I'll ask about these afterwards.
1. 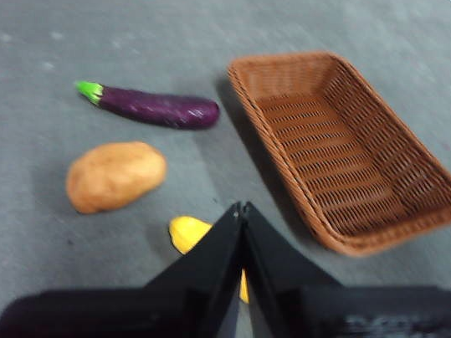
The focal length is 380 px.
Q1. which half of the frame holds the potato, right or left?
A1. left

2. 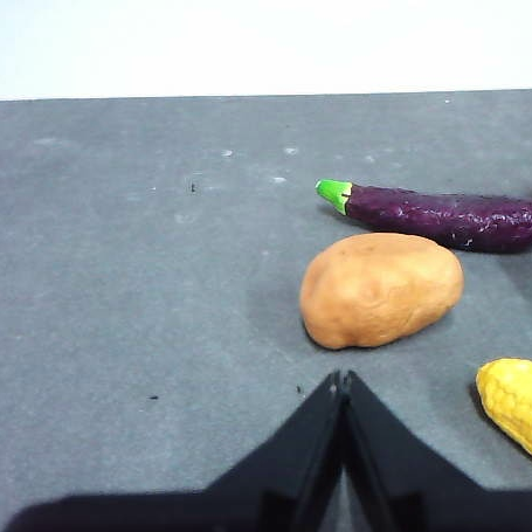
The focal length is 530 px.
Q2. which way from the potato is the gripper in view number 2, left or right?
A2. left

